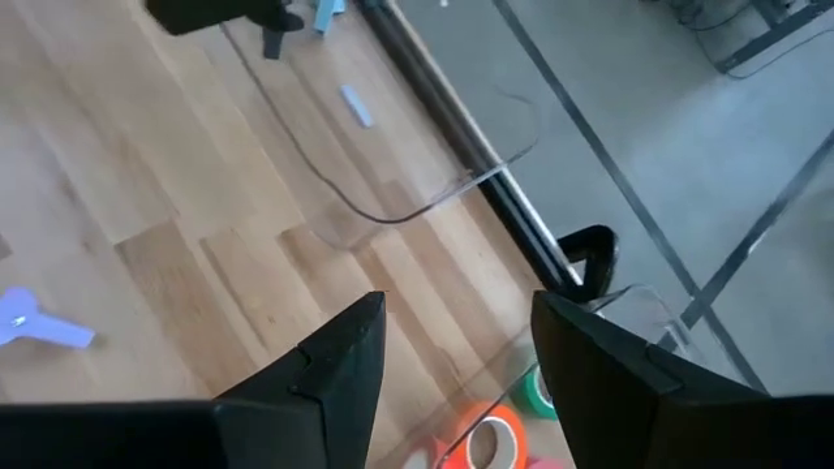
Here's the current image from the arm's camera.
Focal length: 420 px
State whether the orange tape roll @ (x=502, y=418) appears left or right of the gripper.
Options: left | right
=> right
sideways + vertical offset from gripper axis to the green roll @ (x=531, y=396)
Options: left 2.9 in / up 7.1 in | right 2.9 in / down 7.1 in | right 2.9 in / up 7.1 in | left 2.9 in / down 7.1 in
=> right 2.9 in / down 7.1 in
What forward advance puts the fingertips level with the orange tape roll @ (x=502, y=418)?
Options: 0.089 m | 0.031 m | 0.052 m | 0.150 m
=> 0.150 m
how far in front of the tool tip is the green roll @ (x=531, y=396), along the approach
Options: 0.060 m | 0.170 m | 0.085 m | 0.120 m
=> 0.170 m
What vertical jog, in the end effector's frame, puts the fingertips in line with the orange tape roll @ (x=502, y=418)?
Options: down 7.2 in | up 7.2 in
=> down 7.2 in
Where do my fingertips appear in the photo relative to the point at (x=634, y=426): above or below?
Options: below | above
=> above
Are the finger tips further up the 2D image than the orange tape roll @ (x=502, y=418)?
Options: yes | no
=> yes
